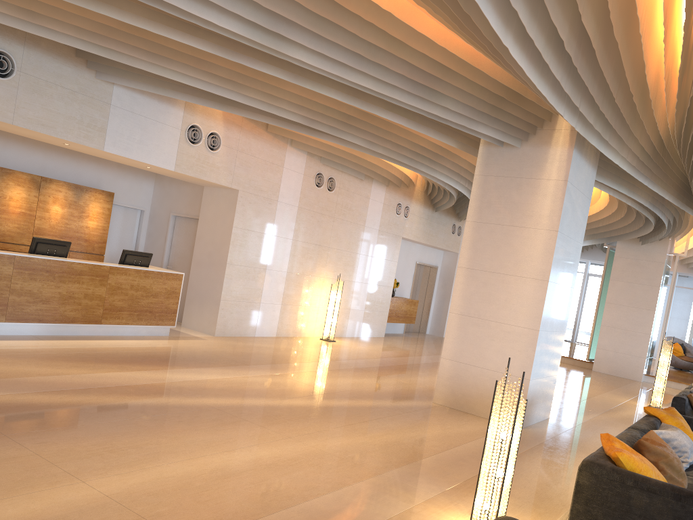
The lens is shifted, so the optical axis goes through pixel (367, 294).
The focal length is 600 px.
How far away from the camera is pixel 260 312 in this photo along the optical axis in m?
11.4

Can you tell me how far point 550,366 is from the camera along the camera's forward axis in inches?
320

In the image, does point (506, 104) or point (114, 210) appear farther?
point (114, 210)

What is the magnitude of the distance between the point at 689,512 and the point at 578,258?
507 centimetres

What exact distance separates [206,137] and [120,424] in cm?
593

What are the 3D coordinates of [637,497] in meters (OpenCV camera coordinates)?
(1.76, 1.32, 3.90)

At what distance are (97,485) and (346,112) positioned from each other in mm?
6217

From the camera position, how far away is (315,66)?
6.07 m

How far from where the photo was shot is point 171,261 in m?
11.8

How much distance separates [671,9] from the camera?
17.2ft

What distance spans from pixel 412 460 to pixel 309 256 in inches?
294

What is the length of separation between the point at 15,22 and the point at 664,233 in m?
12.3

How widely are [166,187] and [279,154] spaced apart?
2484 mm

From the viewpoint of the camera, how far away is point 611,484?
4.00 meters

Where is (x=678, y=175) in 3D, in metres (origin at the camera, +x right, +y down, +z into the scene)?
(4.70, -1.80, 9.07)

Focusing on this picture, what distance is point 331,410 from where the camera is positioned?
6723mm

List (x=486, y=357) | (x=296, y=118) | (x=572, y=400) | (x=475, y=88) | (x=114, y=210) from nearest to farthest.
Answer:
(x=475, y=88), (x=486, y=357), (x=296, y=118), (x=572, y=400), (x=114, y=210)

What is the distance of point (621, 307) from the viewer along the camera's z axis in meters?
15.9

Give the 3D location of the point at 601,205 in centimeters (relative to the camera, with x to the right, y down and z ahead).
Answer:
(541, -205, 1382)

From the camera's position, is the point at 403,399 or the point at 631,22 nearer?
the point at 631,22

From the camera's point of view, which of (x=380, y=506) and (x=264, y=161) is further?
(x=264, y=161)

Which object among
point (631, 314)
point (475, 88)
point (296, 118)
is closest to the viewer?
point (475, 88)

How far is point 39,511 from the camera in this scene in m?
3.30
